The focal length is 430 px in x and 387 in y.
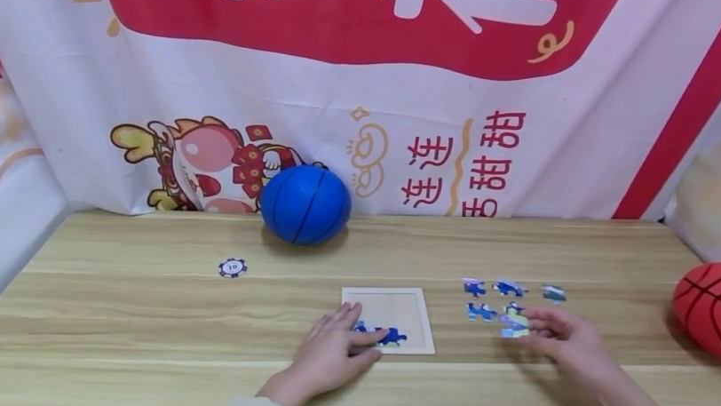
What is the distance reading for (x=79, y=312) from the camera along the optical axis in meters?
0.533

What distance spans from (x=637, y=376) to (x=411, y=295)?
277 millimetres

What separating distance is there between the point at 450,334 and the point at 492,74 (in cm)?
39.1

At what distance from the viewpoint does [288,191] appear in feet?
1.946

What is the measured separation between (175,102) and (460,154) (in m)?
0.439

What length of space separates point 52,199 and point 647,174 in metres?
0.949

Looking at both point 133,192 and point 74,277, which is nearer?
point 74,277

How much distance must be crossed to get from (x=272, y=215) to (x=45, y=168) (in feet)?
1.219

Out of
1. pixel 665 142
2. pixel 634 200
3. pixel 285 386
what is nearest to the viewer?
pixel 285 386

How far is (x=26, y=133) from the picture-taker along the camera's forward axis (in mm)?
614

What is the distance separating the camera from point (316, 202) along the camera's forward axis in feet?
1.930

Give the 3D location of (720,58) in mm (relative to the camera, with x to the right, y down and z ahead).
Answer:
(482, -215, 588)

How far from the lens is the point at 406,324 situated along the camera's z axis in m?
0.541

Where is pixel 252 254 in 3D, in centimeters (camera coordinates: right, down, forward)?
(-16.2, 8.6, 63.8)

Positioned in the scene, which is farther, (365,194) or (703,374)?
(365,194)

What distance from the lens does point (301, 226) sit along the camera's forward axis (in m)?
0.590

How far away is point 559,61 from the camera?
588 millimetres

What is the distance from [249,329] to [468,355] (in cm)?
26.7

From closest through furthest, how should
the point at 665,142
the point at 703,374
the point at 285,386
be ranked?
the point at 285,386 → the point at 703,374 → the point at 665,142

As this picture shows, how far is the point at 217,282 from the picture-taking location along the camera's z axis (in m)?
0.586

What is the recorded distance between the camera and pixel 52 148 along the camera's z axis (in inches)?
23.98

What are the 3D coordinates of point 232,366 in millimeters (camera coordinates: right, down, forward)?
(-145, 206, 476)
